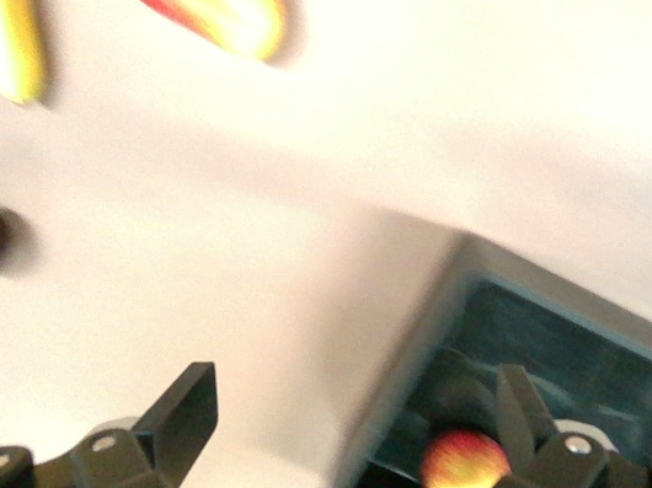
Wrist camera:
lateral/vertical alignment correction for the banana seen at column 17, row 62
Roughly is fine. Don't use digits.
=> twenty-four centimetres left, fifteen centimetres up
